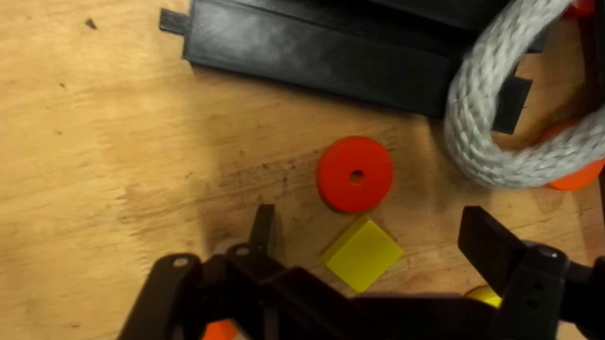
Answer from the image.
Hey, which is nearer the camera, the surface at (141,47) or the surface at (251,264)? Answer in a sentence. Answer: It's the surface at (251,264).
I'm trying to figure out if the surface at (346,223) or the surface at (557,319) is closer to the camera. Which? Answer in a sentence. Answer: The closer one is the surface at (557,319).
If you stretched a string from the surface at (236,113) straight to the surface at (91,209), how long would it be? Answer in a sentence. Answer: That's roughly 7.9 centimeters.
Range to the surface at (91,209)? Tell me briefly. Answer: Close to 15.6 centimeters.
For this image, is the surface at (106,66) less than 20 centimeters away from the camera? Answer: Yes
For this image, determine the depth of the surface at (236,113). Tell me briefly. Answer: 15.5 centimeters, roughly.
